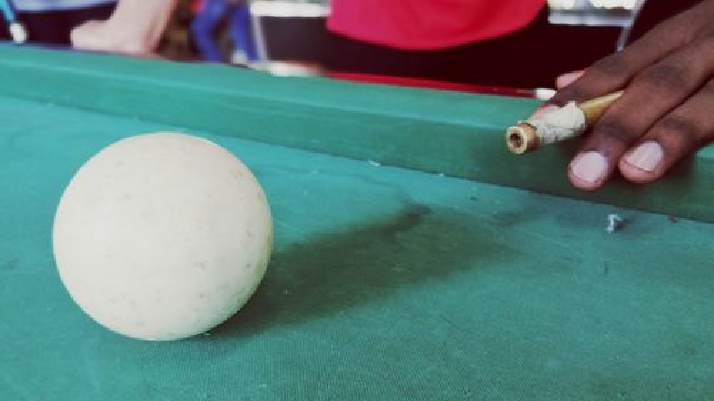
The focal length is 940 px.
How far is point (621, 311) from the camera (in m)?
0.297
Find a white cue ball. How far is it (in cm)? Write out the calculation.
Position in the image: (162, 236)
Endpoints: (56, 259), (270, 216)
Apparent size = sqrt((270 - 56)**2 + (259 - 216)**2) = 218 px
Physical size ~ 6.4 cm
Depth = focal length * physical size / apparent size = 940 * 6.4 / 218 = 27.6 cm
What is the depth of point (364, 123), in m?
0.387
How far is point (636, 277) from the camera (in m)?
0.314
